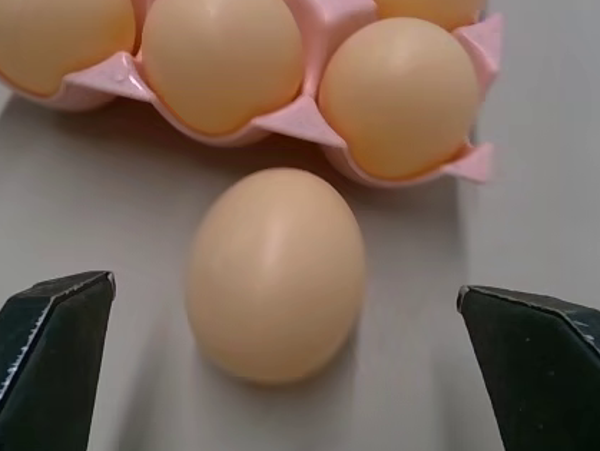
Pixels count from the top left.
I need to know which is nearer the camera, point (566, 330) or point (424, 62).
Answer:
point (566, 330)
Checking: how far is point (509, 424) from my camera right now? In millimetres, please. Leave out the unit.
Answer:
89
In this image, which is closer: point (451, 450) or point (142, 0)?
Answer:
point (451, 450)
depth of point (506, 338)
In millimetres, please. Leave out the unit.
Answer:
90
